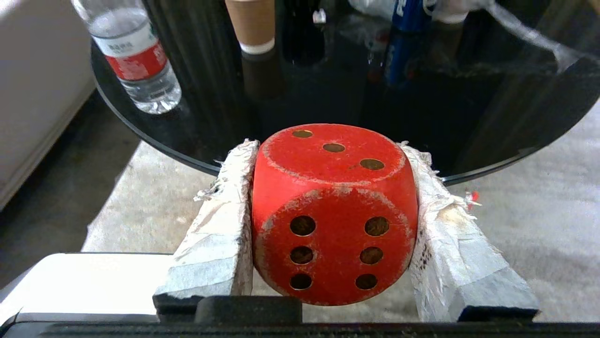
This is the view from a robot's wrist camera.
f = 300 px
Input: Compute the depth of the spot at (410,34) in camera coordinates. I need it in inches. Answer in JSON.
Output: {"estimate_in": 20}
Input: Please tell me the depth of the spot at (238,111) as seen from the camera. I need it in inches. Answer in JSON.
Output: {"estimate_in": 16}
Input: Could you check which is nearer to the camera, the spot at (426,69) or the spot at (234,40)? Answer in JSON.
Output: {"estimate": "spot at (426,69)"}
Input: Please report the distance between the lens and the spot at (26,234). I need it in inches. Answer in JSON.
Output: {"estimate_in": 32}
Input: How far away does the spot at (510,164) sit from the point where this was shot, in inches? Answer in JSON.
Output: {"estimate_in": 14}
Input: how far apart the spot at (410,34) and the spot at (239,133)
I need it in inches. Answer in JSON.
Output: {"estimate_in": 13}
